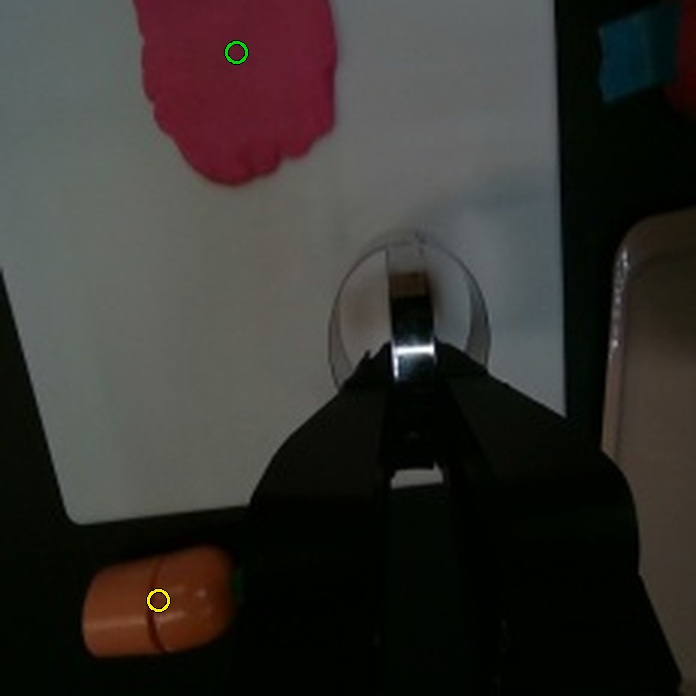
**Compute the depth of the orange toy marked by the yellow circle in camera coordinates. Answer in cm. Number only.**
23.8

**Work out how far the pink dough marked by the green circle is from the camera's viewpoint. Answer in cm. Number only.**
20.3

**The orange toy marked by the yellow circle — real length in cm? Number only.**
7.8

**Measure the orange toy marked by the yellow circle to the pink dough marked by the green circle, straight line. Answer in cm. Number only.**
20.4

